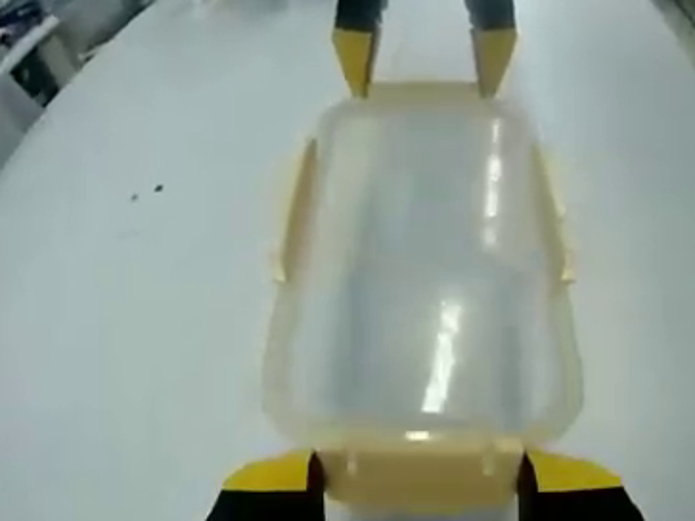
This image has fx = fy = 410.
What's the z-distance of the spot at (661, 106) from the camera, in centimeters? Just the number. 30.3
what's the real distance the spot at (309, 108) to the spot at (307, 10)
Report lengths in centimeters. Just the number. 28.2
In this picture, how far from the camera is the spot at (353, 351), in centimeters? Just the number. 21.5
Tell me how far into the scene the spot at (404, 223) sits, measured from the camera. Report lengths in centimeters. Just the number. 24.0
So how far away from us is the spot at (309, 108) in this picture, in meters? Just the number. 0.393
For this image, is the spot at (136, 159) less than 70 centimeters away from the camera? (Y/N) Y
